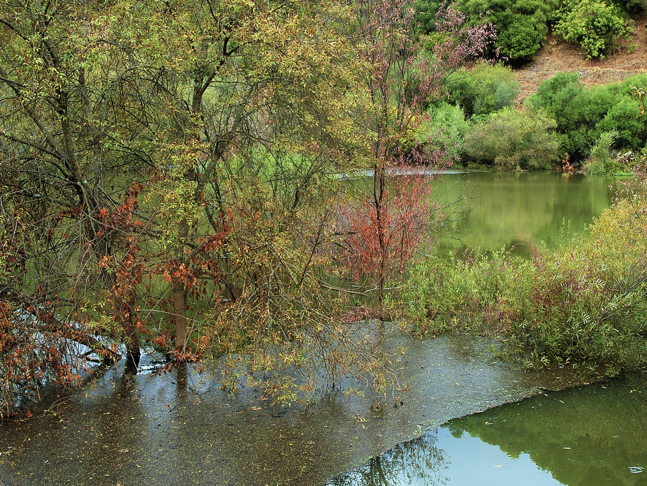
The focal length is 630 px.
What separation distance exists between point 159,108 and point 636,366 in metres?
6.18

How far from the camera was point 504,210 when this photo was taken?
65.1 feet

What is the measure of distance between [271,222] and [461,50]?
450 cm

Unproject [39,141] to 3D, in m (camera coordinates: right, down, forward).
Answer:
(-2.84, -1.02, 6.67)

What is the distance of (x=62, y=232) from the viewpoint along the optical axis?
663 centimetres

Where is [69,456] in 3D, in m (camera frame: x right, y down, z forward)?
(-2.12, 1.79, 5.49)

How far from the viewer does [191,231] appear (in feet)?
23.9

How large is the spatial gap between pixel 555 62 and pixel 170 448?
4873cm

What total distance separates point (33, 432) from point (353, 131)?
442 centimetres

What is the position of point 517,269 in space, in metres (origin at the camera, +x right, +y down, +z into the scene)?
(2.93, 0.41, 9.33)

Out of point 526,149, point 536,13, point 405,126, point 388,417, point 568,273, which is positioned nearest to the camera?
point 388,417

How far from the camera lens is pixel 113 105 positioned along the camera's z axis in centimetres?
680

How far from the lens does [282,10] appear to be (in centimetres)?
676

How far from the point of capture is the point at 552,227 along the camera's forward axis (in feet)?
54.8

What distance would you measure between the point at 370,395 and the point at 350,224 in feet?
12.6

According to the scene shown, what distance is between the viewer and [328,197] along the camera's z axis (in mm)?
7680

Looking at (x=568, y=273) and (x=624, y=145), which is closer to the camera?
(x=568, y=273)

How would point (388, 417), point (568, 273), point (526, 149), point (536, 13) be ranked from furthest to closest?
point (536, 13), point (526, 149), point (568, 273), point (388, 417)

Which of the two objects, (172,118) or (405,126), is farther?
(405,126)

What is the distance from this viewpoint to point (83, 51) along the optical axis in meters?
5.83

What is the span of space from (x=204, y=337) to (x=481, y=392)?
300 centimetres

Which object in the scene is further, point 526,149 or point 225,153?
point 526,149

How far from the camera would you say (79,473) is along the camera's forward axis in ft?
17.0
